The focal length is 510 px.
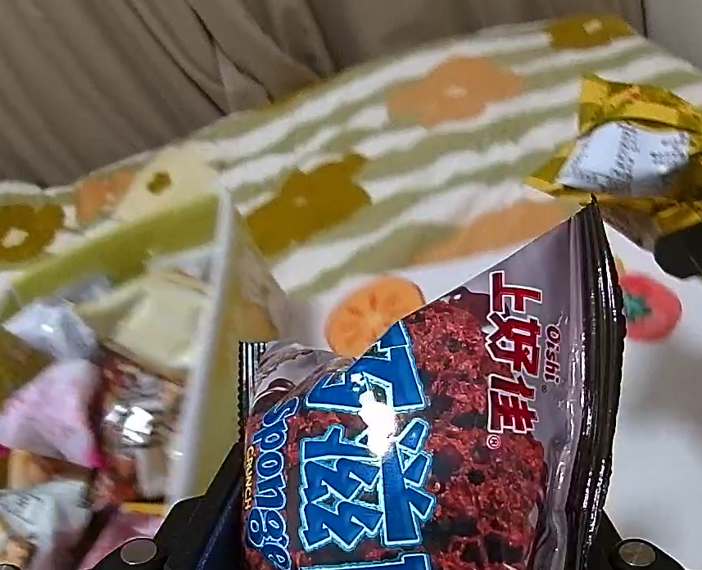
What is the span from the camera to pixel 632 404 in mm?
265

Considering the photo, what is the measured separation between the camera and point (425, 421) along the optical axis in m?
0.08

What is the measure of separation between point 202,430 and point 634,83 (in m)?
0.96

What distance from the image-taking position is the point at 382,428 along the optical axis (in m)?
0.09

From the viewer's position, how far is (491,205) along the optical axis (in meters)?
0.71

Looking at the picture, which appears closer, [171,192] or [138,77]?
[171,192]

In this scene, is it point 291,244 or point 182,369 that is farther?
point 291,244

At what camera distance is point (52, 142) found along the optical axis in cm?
135.5

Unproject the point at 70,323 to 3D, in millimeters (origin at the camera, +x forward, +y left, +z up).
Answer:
(340, 213, -24)

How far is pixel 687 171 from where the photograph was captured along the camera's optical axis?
0.471 feet

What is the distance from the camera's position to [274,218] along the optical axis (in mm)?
873

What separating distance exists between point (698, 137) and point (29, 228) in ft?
4.47

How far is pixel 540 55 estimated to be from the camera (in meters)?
0.99

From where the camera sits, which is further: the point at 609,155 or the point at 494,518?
the point at 609,155

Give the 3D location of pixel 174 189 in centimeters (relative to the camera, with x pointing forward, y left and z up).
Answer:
(107.4, 39.5, 21.8)

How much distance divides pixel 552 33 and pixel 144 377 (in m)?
1.18

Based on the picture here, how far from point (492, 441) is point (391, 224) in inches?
26.56
